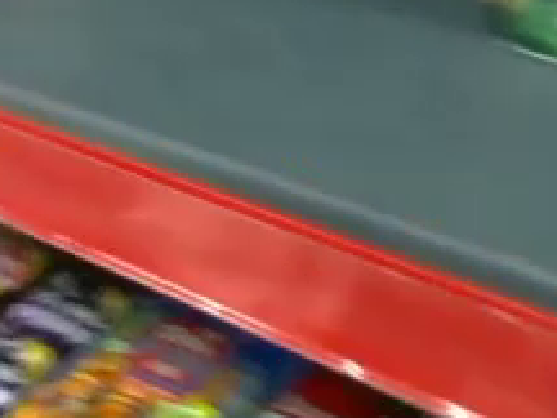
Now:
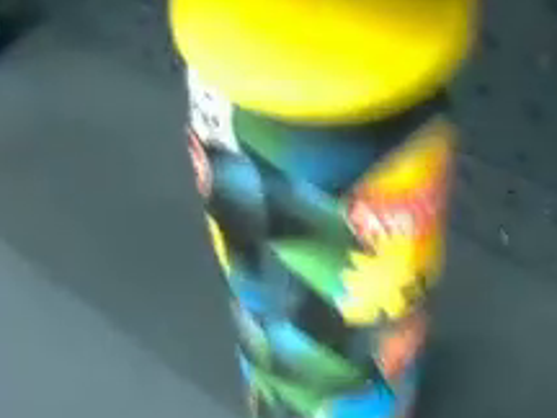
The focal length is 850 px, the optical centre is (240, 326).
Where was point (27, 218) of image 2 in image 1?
out of view
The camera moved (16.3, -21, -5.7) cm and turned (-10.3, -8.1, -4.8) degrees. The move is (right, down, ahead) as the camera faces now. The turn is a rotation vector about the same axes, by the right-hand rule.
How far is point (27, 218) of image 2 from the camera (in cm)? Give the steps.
Match in image 1: out of view, so can't triangulate
Depth by eye ≈ 44.8 cm
